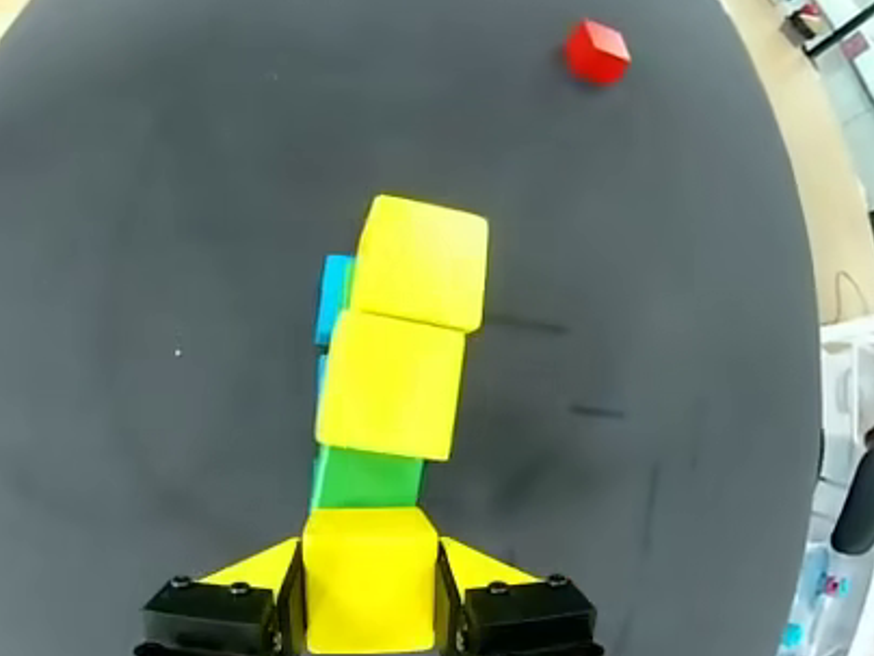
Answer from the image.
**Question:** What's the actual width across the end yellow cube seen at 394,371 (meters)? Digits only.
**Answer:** 0.030

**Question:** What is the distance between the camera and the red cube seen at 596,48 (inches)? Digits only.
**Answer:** 7.9

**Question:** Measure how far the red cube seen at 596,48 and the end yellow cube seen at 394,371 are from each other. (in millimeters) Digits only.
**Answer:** 254

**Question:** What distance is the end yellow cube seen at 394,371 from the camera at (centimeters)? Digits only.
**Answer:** 10.1

